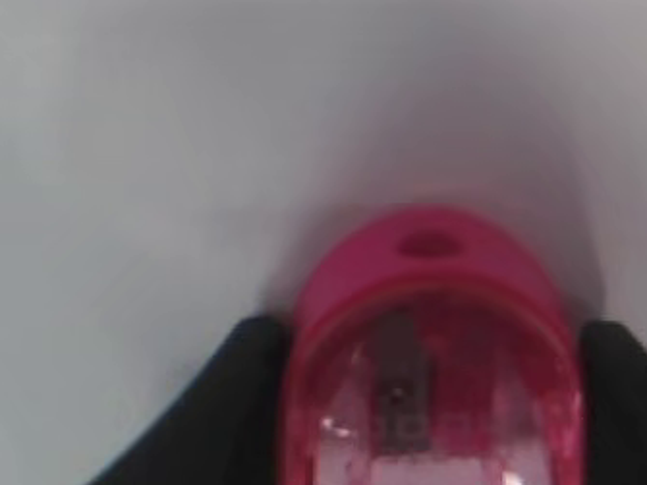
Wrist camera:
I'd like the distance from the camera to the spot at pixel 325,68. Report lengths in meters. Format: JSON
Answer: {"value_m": 0.107}
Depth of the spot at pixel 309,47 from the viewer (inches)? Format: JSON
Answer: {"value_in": 4.2}
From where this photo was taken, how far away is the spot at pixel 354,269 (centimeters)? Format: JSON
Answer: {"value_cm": 10.8}
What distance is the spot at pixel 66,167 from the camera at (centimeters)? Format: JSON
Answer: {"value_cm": 11.4}
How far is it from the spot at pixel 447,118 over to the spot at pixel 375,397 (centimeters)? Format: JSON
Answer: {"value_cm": 3.3}
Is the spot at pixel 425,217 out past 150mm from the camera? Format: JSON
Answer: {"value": false}
